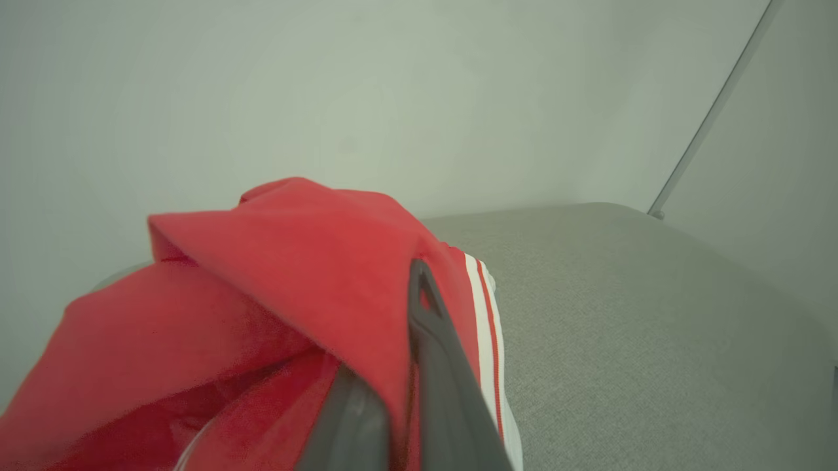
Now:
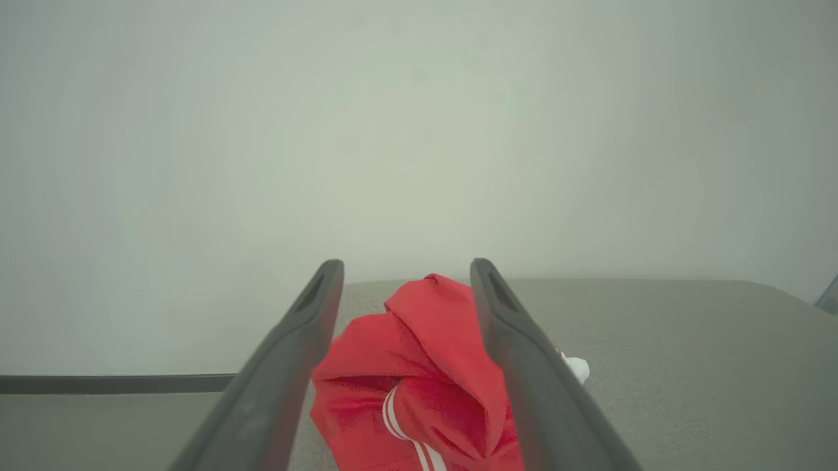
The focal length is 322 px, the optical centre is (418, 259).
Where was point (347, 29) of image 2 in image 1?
out of view
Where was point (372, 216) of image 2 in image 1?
[187, 132]
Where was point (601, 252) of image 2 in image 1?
[502, 172]
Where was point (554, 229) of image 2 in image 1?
[452, 147]
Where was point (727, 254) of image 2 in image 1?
[612, 169]
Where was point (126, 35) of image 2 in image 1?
out of view
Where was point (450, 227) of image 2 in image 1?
[319, 147]
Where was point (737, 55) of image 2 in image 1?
out of view
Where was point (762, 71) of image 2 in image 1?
out of view
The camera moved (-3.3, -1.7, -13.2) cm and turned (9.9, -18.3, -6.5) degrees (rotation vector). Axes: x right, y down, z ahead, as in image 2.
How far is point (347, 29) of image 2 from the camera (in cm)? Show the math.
Same point in image 1: out of view, so can't triangulate
Depth by eye ≈ 41.6 cm
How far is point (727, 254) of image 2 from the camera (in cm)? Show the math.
Same point in image 1: (612, 169)
Lens distortion: too large to triangulate
Depth by eye ≈ 69.2 cm
